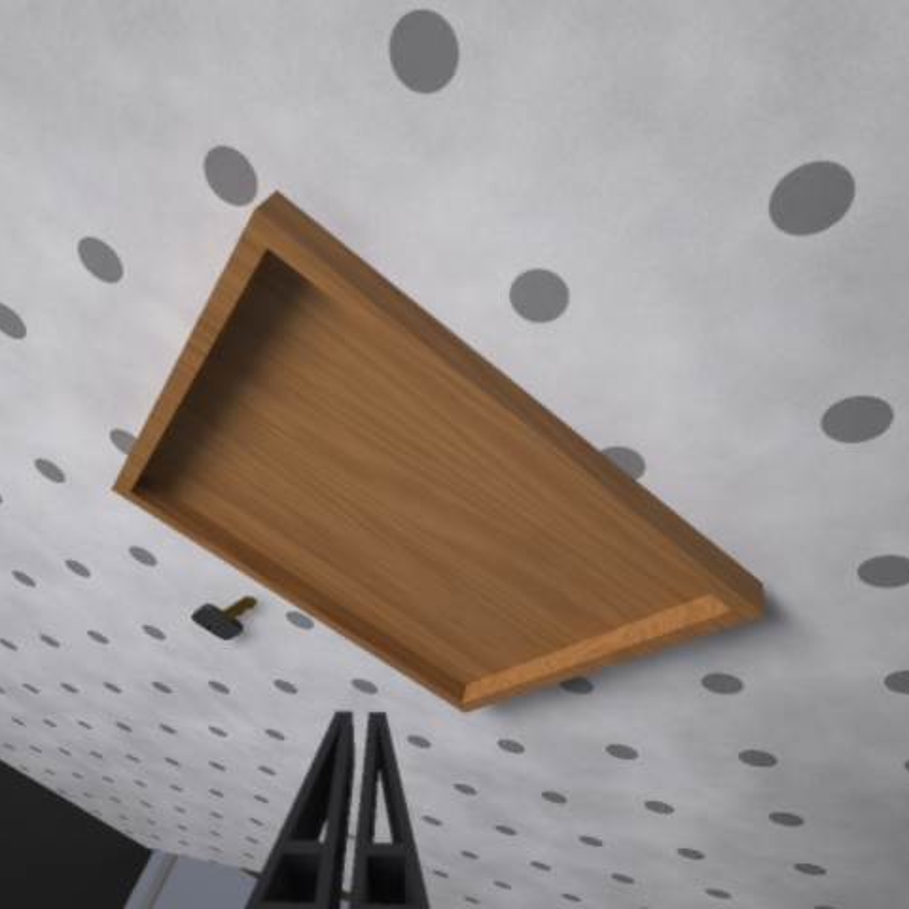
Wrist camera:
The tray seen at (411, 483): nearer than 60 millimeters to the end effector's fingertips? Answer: No
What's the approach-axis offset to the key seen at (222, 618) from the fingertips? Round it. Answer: Approx. 0.17 meters.
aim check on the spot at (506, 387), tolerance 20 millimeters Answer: No
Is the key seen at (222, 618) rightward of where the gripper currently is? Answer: No
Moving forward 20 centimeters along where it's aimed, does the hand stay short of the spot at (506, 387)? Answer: No
